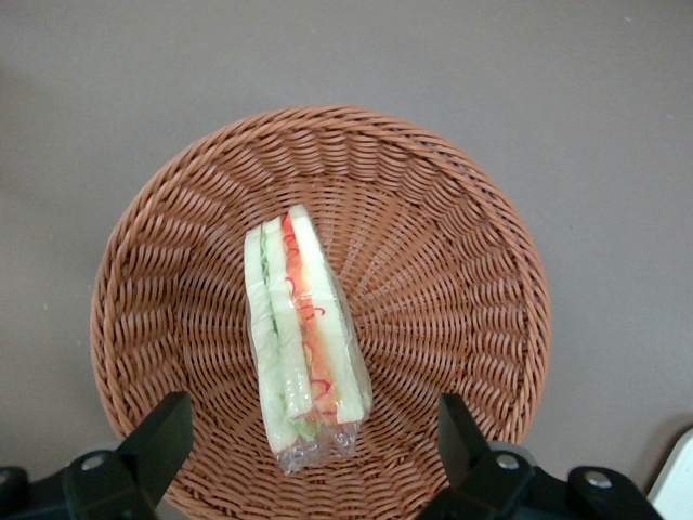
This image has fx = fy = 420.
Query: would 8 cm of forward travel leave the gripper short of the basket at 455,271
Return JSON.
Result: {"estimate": true}
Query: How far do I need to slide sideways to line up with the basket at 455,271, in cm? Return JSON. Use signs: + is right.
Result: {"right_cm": 9.1}
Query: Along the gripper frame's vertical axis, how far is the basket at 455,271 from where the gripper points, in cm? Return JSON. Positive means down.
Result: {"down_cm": -2.3}
